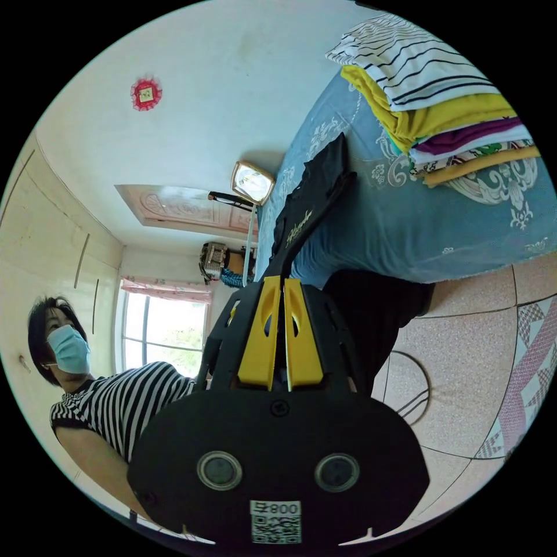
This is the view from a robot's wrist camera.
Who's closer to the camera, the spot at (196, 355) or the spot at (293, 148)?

The spot at (293, 148)

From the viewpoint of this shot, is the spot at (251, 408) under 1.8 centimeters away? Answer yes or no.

No

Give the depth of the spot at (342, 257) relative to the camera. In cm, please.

42.8 centimeters

